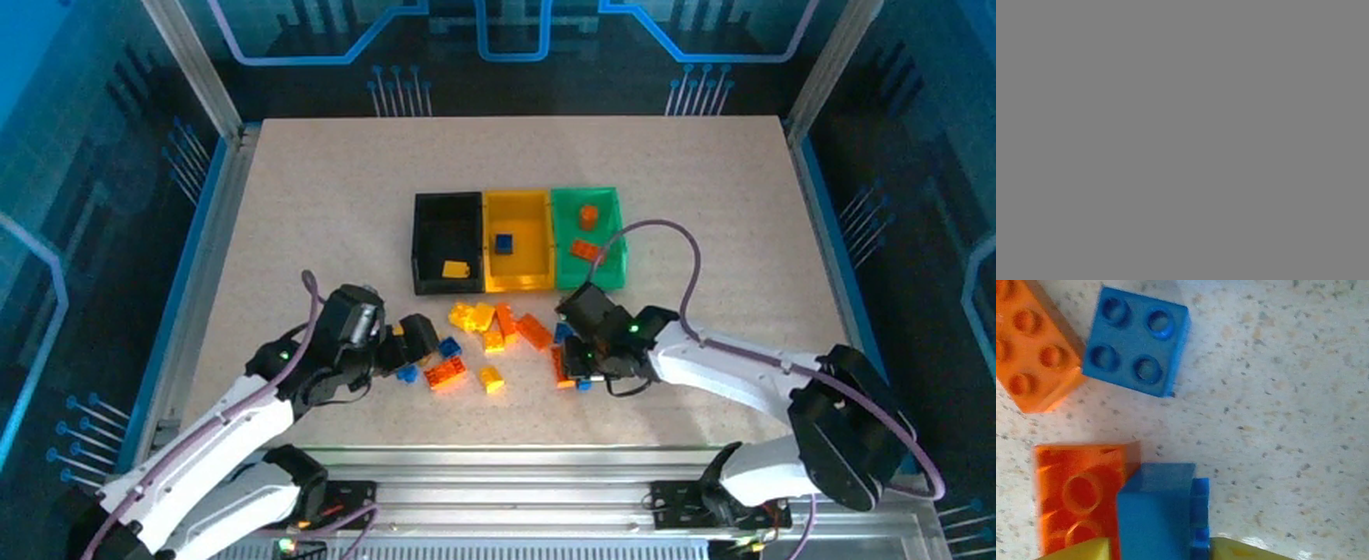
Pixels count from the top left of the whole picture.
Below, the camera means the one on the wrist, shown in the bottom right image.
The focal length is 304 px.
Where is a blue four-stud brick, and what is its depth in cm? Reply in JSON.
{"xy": [1137, 341], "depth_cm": 10.3}
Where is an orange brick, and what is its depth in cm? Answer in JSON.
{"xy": [1081, 495], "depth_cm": 10.5}
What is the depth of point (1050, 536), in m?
0.107
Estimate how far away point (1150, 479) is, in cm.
9.9
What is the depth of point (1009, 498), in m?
0.143
